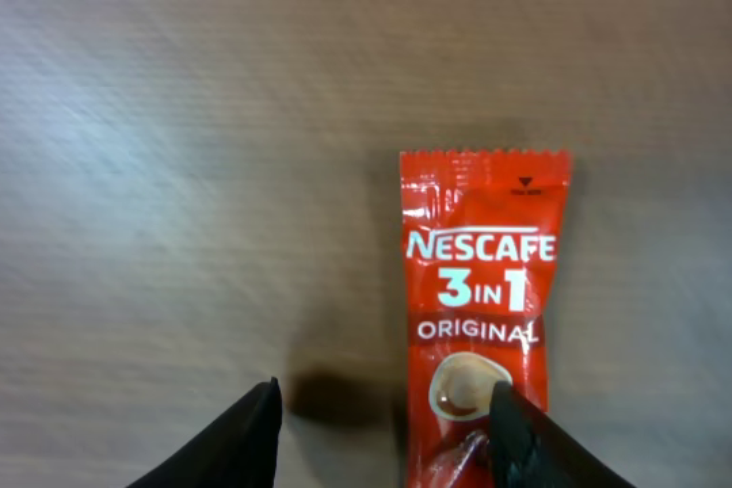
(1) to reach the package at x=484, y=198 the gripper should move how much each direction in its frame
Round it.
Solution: Looks like 0.02 meters to the right, 0.04 meters up and 0.01 meters forward.
